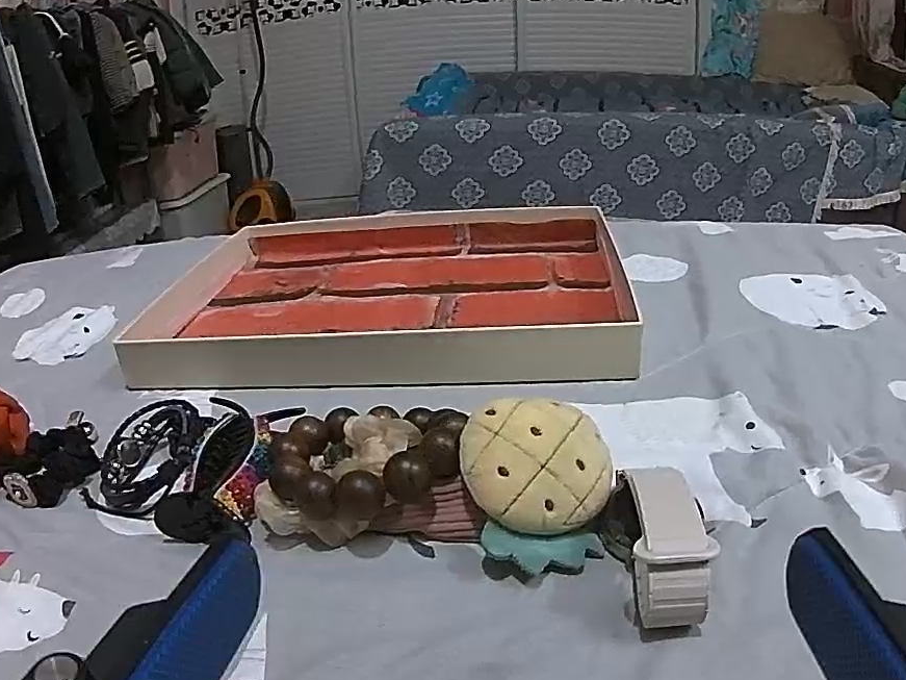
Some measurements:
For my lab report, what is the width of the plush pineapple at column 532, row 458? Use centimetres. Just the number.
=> 5.9
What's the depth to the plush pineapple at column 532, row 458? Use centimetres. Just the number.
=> 23.8
